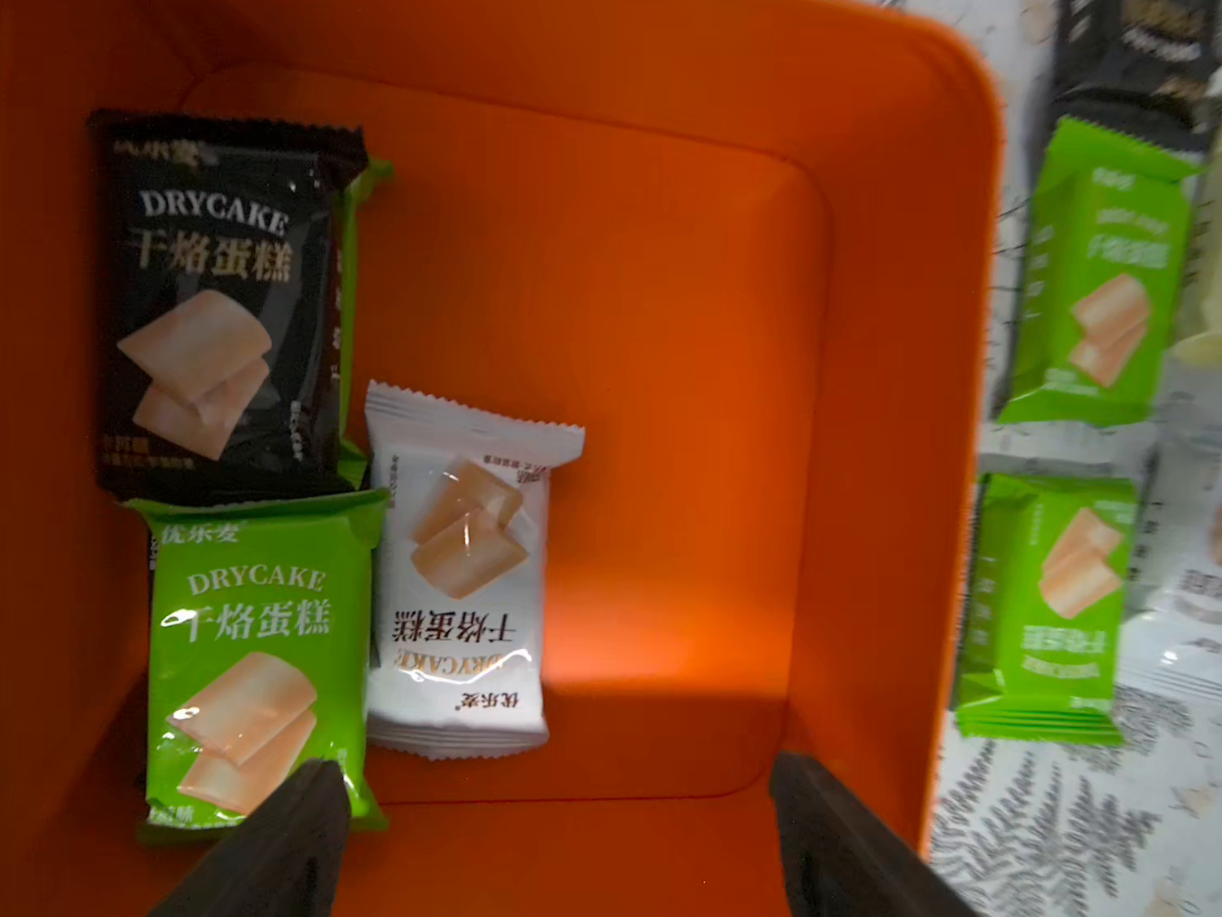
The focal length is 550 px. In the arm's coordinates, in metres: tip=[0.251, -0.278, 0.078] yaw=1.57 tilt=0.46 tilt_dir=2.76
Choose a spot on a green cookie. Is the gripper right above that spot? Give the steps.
Green cookie: pixel (259, 654)
Going straight down, the gripper lands at: (511, 664)
Error right in the image: about -0.057 m
Error up in the image: about 0.012 m
Image right, in the arm's axes = (cos(yaw), sin(yaw)) = (cos(1.57), sin(1.57)) = (0.001, 1.000)
Image up, in the arm's axes = (-sin(yaw), cos(yaw)) = (-1.000, 0.001)
Move = error right * image right + error up * image up = -0.057 * (0.001, 1.000) + 0.012 * (-1.000, 0.001) = (-0.012, -0.057) m
Target = tip + move = (0.251, -0.278) + (-0.012, -0.057) = (0.239, -0.335) m
Length of the move = sqrt((-0.012)^2 + (-0.057)^2) = 0.058 m
Lined up (within 0.02 m)? 0.058 >= 0.02, so no
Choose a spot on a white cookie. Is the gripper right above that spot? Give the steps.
White cookie: pixel (464, 570)
Going straight down, the gripper lands at: (511, 664)
Error right in the image: about -0.012 m
Error up in the image: about 0.024 m
Image right, in the arm's axes = (cos(yaw), sin(yaw)) = (cos(1.57), sin(1.57)) = (0.001, 1.000)
Image up, in the arm's axes = (-sin(yaw), cos(yaw)) = (-1.000, 0.001)
Move = error right * image right + error up * image up = -0.012 * (0.001, 1.000) + 0.024 * (-1.000, 0.001) = (-0.024, -0.012) m
Target = tip + move = (0.251, -0.278) + (-0.024, -0.012) = (0.227, -0.290) m
Length of the move = sqrt((-0.024)^2 + (-0.012)^2) = 0.027 m
Lined up (within 0.02 m)? 0.027 >= 0.02, so no
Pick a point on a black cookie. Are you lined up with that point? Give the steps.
Black cookie: pixel (227, 306)
Going straight down, the gripper lands at: (511, 664)
Error right in the image: about -0.061 m
Error up in the image: about 0.082 m
Image right, in the arm's axes = (cos(yaw), sin(yaw)) = (cos(1.57), sin(1.57)) = (0.001, 1.000)
Image up, in the arm's axes = (-sin(yaw), cos(yaw)) = (-1.000, 0.001)
Move = error right * image right + error up * image up = -0.061 * (0.001, 1.000) + 0.082 * (-1.000, 0.001) = (-0.082, -0.061) m
Target = tip + move = (0.251, -0.278) + (-0.082, -0.061) = (0.169, -0.339) m
Length of the move = sqrt((-0.082)^2 + (-0.061)^2) = 0.102 m
Lined up (within 0.02 m)? 0.102 >= 0.02, so no
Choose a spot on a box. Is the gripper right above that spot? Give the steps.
Box: pixel (898, 400)
Going straight down, the gripper lands at: (511, 664)
Error right in the image: about 0.099 m
Error up in the image: about 0.064 m
Image right, in the arm's axes = (cos(yaw), sin(yaw)) = (cos(1.57), sin(1.57)) = (0.001, 1.000)
Image up, in the arm's axes = (-sin(yaw), cos(yaw)) = (-1.000, 0.001)
Move = error right * image right + error up * image up = 0.099 * (0.001, 1.000) + 0.064 * (-1.000, 0.001) = (-0.064, 0.099) m
Target = tip + move = (0.251, -0.278) + (-0.064, 0.099) = (0.187, -0.179) m
Length of the move = sqrt((-0.064)^2 + 0.099^2) = 0.118 m
Lined up (within 0.02 m)? 0.118 >= 0.02, so no
